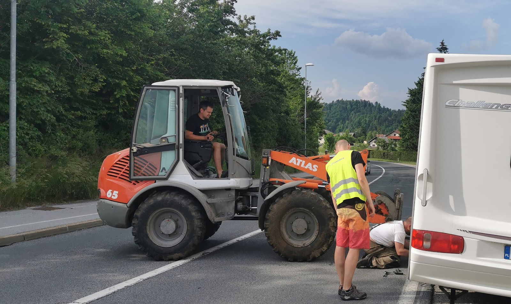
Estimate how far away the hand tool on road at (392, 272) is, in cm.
639.1
